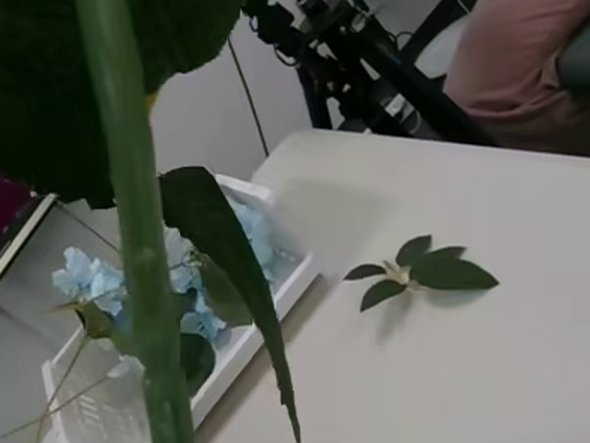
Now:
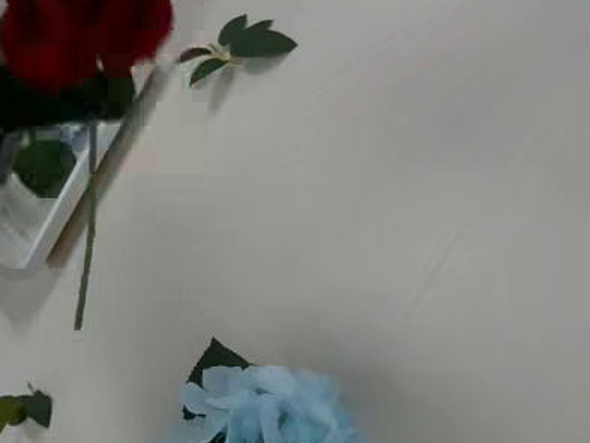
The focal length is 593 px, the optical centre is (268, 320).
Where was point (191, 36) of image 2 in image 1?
[363, 251]
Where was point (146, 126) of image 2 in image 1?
[299, 338]
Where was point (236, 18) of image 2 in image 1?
[418, 238]
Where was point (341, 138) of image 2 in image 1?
[568, 419]
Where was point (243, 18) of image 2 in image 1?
[428, 239]
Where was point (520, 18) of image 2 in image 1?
out of view
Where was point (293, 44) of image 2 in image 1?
[493, 281]
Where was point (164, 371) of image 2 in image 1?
out of view
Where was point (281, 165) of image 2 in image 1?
[476, 434]
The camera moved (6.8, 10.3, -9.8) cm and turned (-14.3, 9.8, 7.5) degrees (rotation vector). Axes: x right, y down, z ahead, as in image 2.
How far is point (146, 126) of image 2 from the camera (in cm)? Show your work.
Match in image 1: (299, 338)
Lens distortion: small
With the camera's turn undone = (299, 338) rotated by (14.3, -9.8, -7.5) degrees = (189, 190)
Disparity in y = 190 - 126 = 64 px
Pixels from centre = 190 - 320 = -130 px
Depth = (focal length * move down - pixels from centre * move ahead) / disparity = (593 * 10.3 - (-130) * (-9.8)) / 64 = (6107.9 - 1274) / 64 = 4833.9 / 64 = 75.5 cm
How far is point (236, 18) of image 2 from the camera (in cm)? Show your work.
Match in image 1: (418, 238)
Lens distortion: small
With the camera's turn undone = (418, 238) rotated by (14.3, -9.8, -7.5) degrees = (298, 69)
Disparity in x = 298 - 236 = 62 px
Pixels from centre = 298 - 268 = 30 px
Depth = (focal length * move right - pixels from centre * move ahead) / disparity = (593 * 6.8 - 30 * (-9.8)) / 62 = (4032.4 - (-294)) / 62 = 4326.4 / 62 = 69.8 cm
